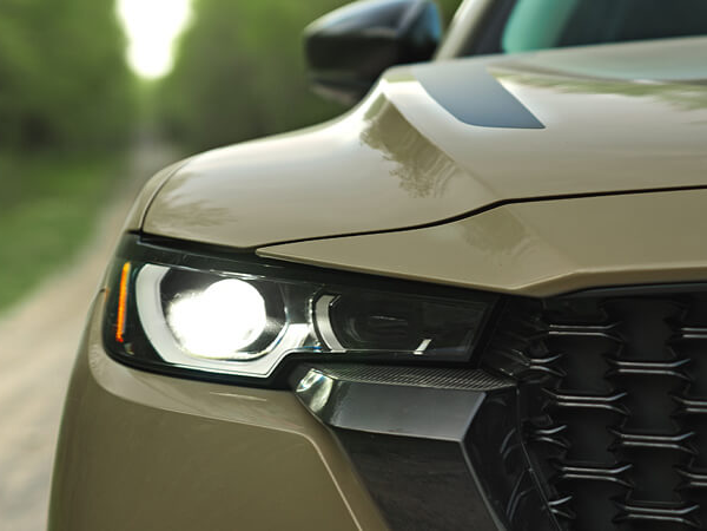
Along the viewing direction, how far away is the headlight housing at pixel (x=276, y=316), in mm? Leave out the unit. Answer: 1714
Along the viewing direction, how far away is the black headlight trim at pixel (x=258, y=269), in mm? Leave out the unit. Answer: 1719
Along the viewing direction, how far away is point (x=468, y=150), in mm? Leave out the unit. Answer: 1773
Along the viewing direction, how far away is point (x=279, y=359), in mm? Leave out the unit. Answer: 1688
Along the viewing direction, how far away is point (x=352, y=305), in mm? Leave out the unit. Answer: 1682
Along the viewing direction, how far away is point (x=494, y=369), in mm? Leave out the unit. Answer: 1638
